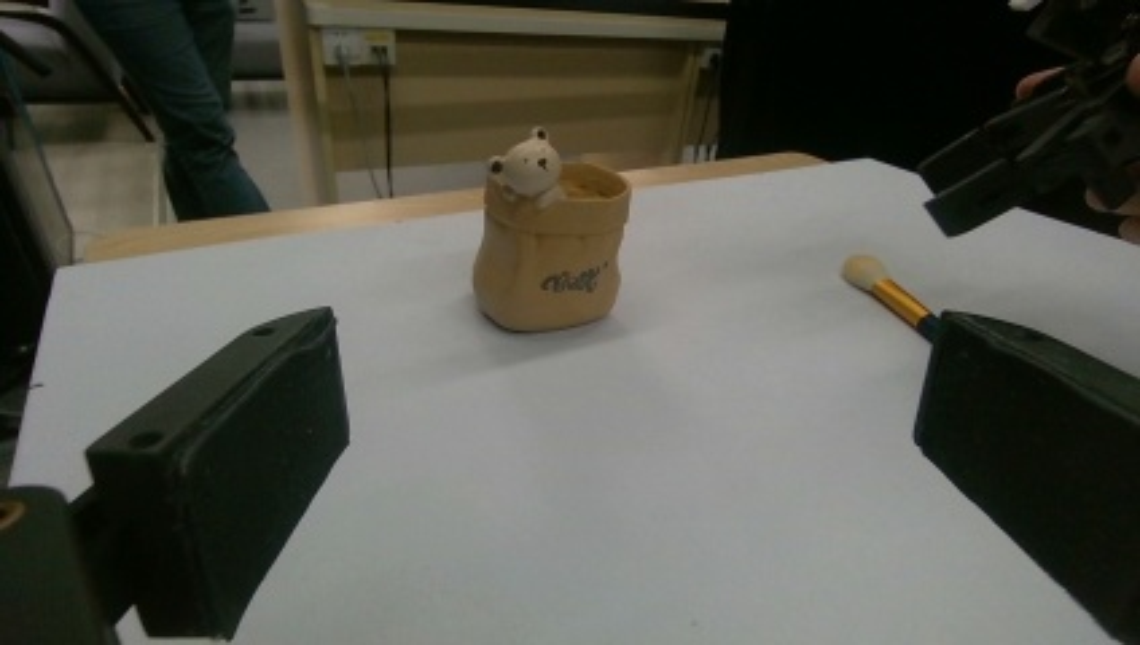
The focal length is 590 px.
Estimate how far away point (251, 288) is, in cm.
34.1
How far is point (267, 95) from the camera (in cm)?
349.0
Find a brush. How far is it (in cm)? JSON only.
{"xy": [864, 272], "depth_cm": 40.5}
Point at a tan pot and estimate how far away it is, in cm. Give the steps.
Pixel: (547, 275)
Opposite edges: (485, 239), (616, 255)
Apparent size = √((616 − 485)² + (255 − 239)²) = 132 px
Actual size ≈ 7.0 cm
Distance from the camera = focal length × actual size ÷ apparent size = 590 × 7.0 ÷ 132 = 31.3 cm
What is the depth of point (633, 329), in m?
0.336
